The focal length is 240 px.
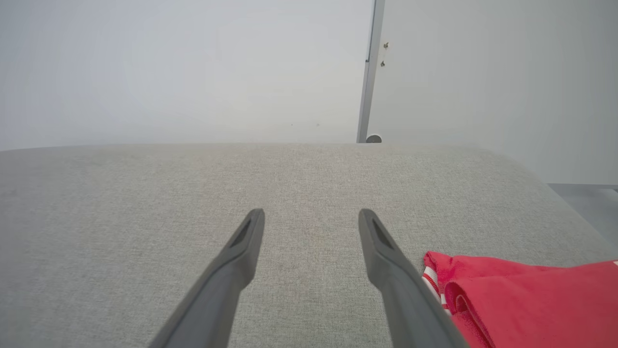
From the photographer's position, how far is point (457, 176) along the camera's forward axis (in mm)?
335

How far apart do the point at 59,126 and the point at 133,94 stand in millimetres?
263

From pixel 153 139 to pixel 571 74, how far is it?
1.09 m

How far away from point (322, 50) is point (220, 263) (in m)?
0.52

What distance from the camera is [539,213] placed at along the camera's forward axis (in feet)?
0.91

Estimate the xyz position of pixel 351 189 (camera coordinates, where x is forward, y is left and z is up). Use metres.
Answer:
(0.300, -0.053, -0.020)

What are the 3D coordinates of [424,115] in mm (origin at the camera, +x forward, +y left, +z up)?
(657, -320, 162)

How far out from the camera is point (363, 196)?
29.1 cm

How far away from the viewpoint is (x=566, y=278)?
0.17 metres

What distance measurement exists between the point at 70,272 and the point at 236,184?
176mm

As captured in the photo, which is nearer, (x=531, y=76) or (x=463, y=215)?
(x=463, y=215)

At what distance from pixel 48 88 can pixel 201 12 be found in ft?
1.48

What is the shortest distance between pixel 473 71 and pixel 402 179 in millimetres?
472

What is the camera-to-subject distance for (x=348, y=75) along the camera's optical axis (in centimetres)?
53.0

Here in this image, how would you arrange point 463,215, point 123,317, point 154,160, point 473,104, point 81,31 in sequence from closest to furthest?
1. point 123,317
2. point 463,215
3. point 154,160
4. point 81,31
5. point 473,104

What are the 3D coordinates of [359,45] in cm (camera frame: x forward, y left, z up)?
(49.5, -10.6, 26.7)

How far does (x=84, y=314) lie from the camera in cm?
18.2

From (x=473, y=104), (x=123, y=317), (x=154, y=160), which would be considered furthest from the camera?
(x=473, y=104)

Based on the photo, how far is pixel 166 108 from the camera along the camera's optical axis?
22.84 inches

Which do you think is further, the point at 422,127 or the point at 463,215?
the point at 422,127

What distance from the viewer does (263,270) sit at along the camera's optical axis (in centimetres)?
21.2

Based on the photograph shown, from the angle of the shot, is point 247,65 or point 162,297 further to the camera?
point 247,65

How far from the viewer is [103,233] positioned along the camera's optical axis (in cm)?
24.4
